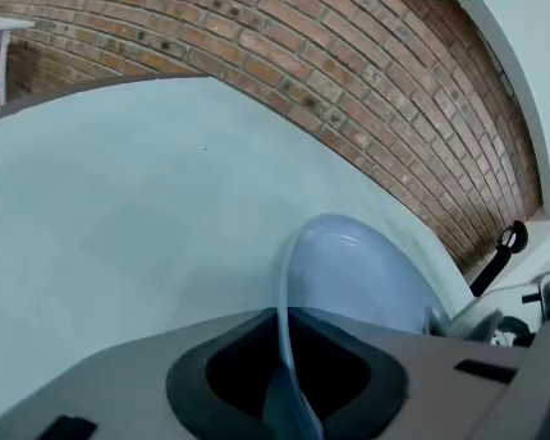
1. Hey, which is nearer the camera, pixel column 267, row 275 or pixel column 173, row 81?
pixel column 267, row 275
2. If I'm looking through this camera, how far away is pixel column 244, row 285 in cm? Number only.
12.7
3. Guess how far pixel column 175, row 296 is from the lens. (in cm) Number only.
9.8
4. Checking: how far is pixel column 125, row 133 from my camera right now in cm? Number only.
15.5
